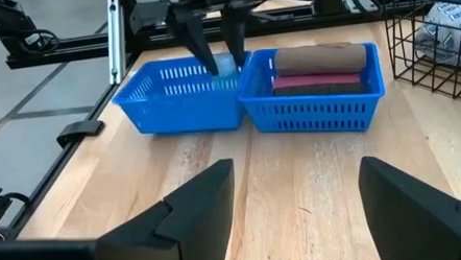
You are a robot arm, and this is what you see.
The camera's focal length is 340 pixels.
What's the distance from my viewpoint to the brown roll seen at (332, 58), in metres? ~0.390m
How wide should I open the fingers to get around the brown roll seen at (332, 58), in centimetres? ~3.3cm
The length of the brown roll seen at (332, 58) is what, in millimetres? ~106mm
